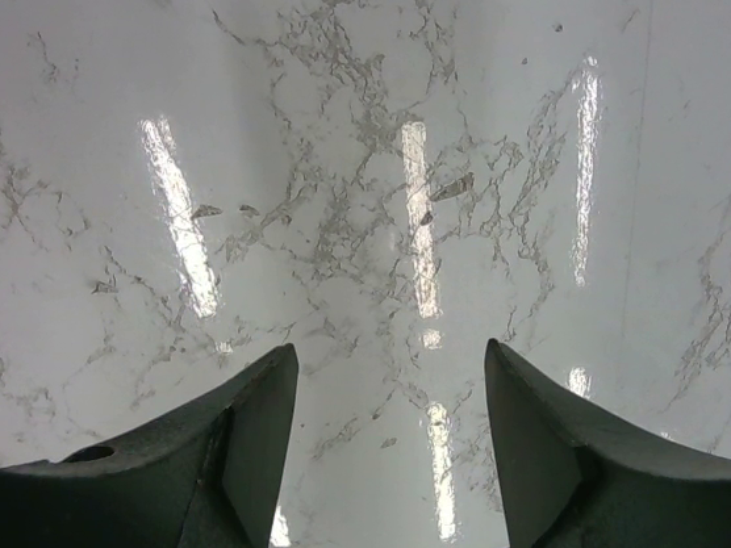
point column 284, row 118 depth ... 245 mm
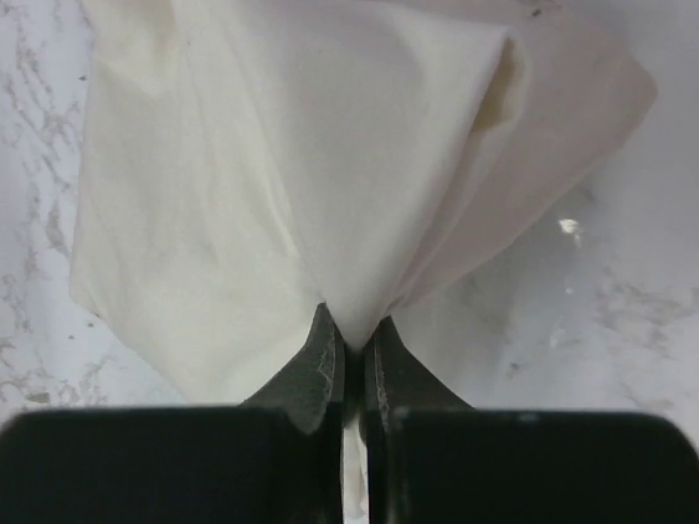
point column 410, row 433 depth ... 34 mm
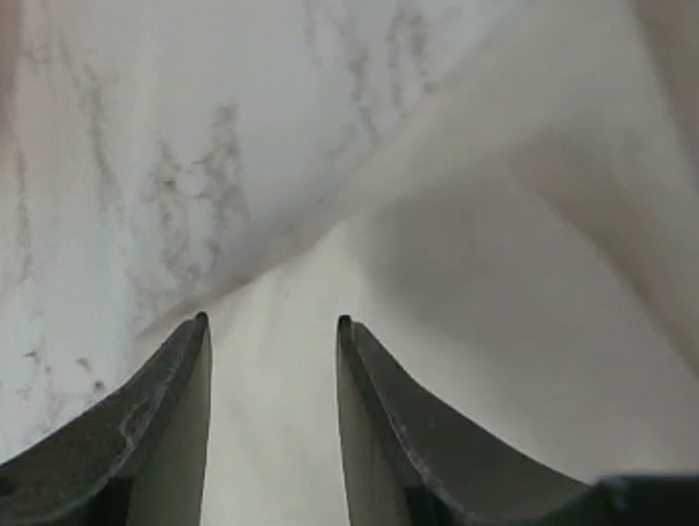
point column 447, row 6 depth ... 227 mm
